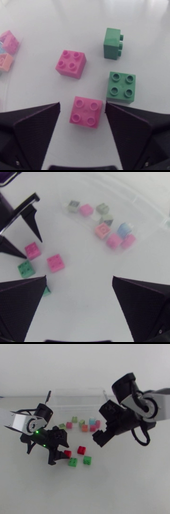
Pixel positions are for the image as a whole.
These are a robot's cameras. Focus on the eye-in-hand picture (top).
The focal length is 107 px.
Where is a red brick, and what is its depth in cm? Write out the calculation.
Location: (87, 112)
Edge pixels: (71, 108), (100, 115)
Size in the image = sqrt((100 - 71)^2 + (115 - 108)^2) = 30 px
Actual size: about 3.1 cm
Depth = focal length * actual size / size in the image = 107 * 3.1 / 30 = 11.1 cm
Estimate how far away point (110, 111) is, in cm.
9.3
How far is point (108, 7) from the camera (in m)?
0.20
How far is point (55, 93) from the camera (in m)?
0.15
